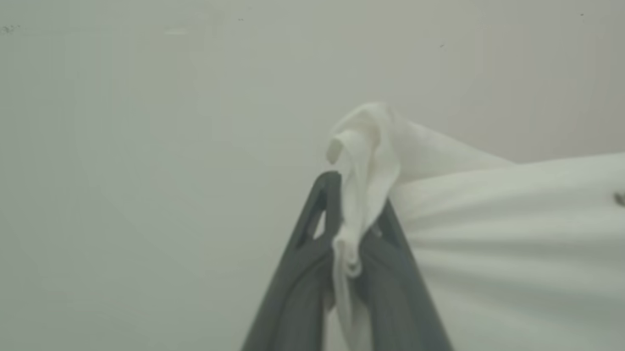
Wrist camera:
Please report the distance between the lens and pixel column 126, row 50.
Approximately 16.6in.
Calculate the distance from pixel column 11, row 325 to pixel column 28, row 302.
About 1.1in, straight-line.
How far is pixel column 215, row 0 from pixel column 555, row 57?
Looks like 13.7in.
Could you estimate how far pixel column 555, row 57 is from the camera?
Approximately 15.4in.
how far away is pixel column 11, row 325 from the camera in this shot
It's about 17.4in away.
